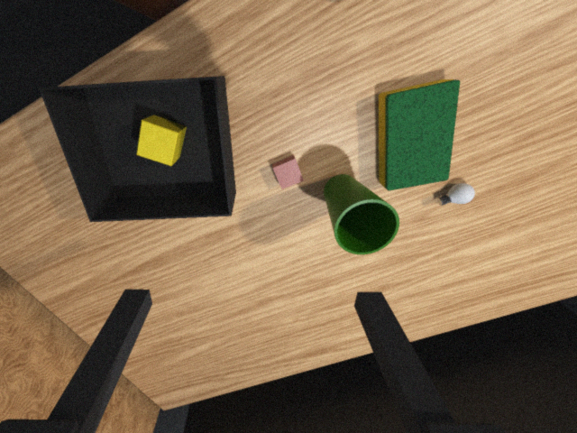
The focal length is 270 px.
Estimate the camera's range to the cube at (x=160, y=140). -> 29.0 cm.
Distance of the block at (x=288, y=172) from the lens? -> 35.1 cm.
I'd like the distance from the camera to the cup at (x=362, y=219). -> 35.4 cm.
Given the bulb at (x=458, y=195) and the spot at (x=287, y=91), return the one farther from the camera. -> The bulb at (x=458, y=195).
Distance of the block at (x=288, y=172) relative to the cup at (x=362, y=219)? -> 10.9 cm.
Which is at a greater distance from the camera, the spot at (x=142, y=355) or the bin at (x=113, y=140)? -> The spot at (x=142, y=355).
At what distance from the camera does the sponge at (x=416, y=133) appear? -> 33.4 cm.
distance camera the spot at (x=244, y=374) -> 56.3 cm.
